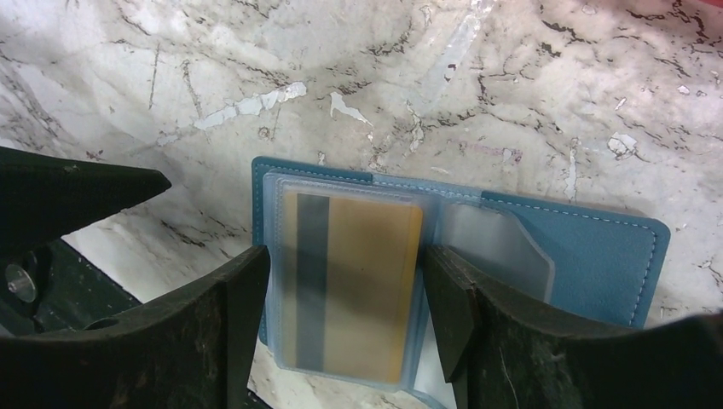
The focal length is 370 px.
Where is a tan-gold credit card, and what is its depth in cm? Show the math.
Position in the image: (349, 238)
Opposite edges: (283, 279), (412, 295)
Size in the image = √((412 - 283)² + (295 - 279)²) = 130 px
Actual size ≈ 5.4 cm
Distance from the camera = focal length × actual size / size in the image = 370 × 5.4 / 130 = 15.4 cm
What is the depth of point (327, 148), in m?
0.155
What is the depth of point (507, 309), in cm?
8.1
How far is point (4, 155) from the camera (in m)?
0.133
